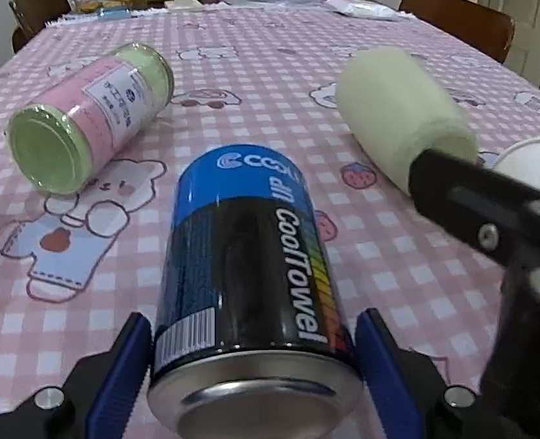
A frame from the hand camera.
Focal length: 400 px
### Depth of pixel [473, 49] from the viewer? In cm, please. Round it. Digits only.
66

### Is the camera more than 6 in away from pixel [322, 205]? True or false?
True.

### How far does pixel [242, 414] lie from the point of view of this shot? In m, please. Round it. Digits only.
0.10

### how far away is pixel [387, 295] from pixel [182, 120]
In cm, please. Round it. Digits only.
23

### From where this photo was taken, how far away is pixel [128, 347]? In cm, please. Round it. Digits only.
10

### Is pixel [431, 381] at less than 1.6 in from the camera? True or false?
False.

